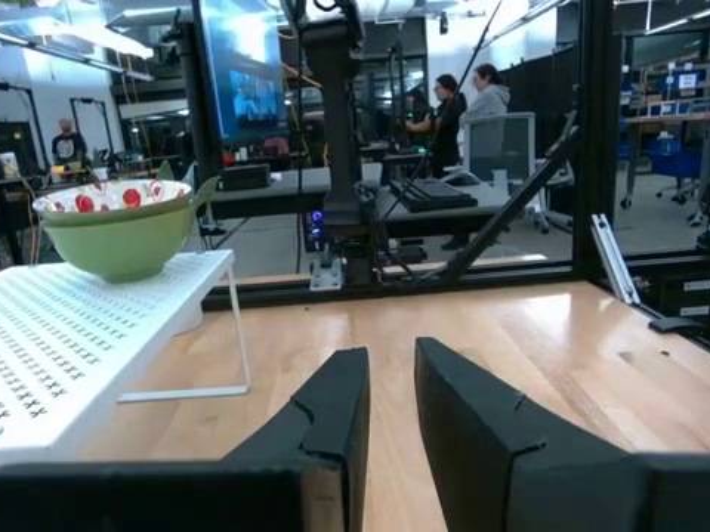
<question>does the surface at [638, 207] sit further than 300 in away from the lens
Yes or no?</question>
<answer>no</answer>
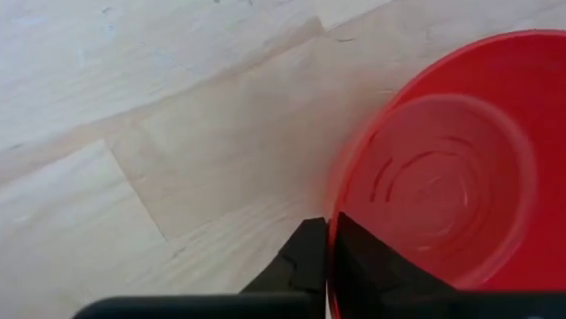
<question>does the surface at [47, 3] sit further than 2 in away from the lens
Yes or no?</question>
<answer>yes</answer>
